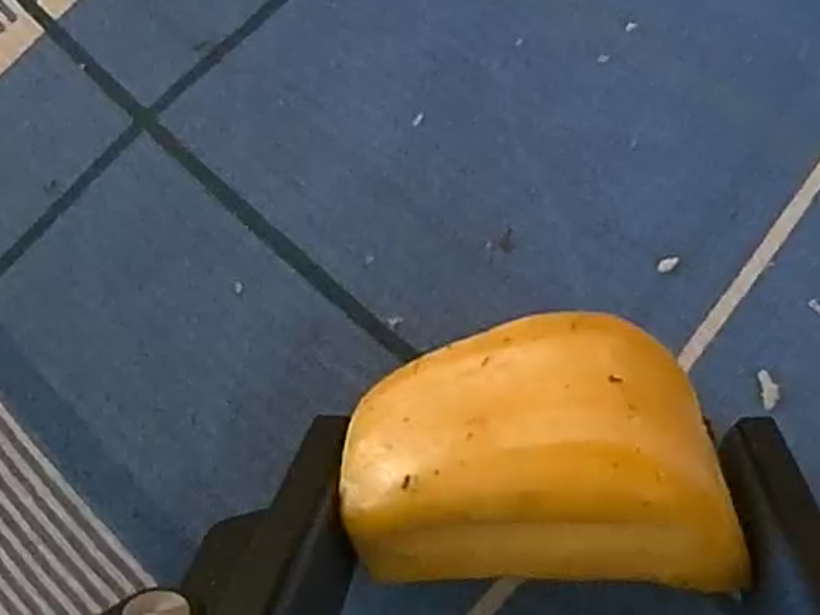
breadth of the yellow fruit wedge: 4.2 cm
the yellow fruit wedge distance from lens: 9.4 cm
